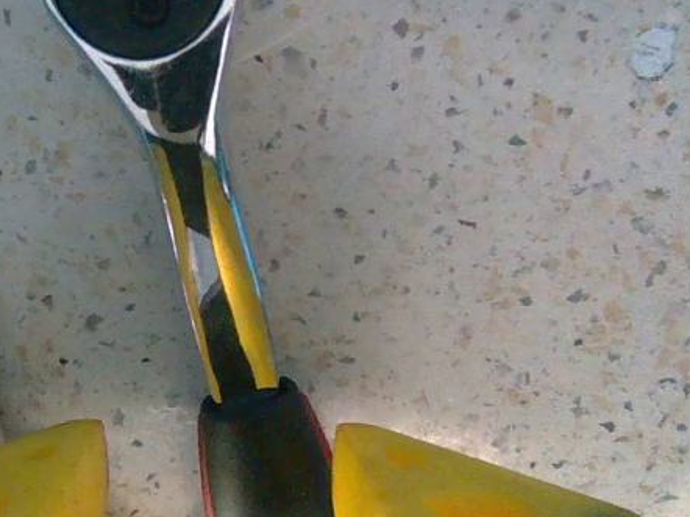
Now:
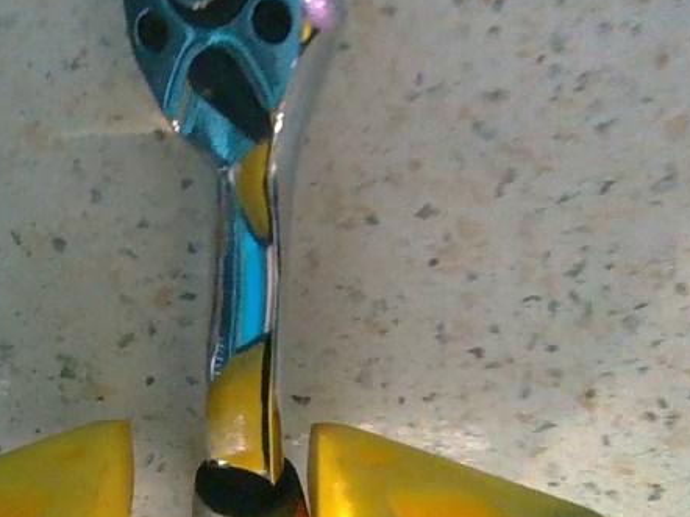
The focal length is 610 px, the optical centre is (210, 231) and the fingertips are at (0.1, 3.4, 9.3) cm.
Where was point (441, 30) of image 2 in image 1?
[614, 131]
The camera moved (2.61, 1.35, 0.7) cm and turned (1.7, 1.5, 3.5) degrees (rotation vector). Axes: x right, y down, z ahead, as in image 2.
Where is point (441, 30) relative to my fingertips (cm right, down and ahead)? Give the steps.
Same point in image 1: (614, 131)
Lens distortion: small
Without the rotation = (614, 131) rotated by (-1.7, -1.5, -3.5) degrees = (583, 128)
Parallax in x = 583 - 441 = 142 px
Pixels from centre = 583 - 210 = 373 px
Depth = (focal length * move right - pixels from centre * move ahead) / parallax = (610 * 2.61 - 373 * 0.7) / 142 = (1592.1 - 261.1) / 142 = 1331 / 142 = 9.4 cm
Right of the camera = (x - centre x) * depth / focal length = (441 - 210) * 9.4 / 610 = 3.6 cm
Down from the camera = (y - centre y) * depth / focal length = (30 - 231) * 9.4 / 610 = -3.1 cm
From the fingertips = (right, down, depth) - fingertips = (3.6, -3.1, 9.4) - (0.1, 3.4, 9.3) = (3.5, -6.5, 0.1) cm
Would closing now pinch that exact spot? no
